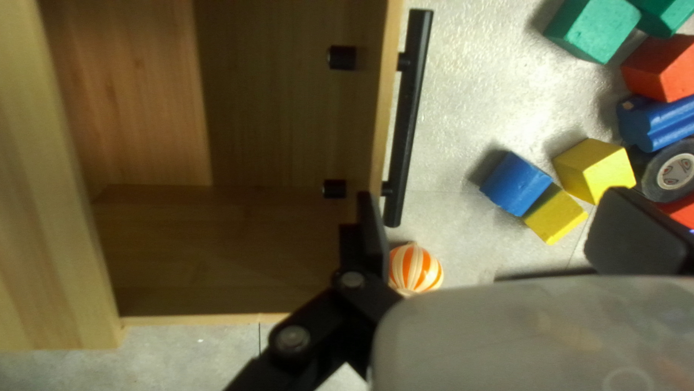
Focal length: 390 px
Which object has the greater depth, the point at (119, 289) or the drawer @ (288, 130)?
drawer @ (288, 130)
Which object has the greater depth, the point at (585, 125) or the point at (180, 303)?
point at (585, 125)
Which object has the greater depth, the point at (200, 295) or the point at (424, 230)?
point at (424, 230)
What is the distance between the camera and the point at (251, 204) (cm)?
27.5
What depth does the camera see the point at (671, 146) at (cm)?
29.9
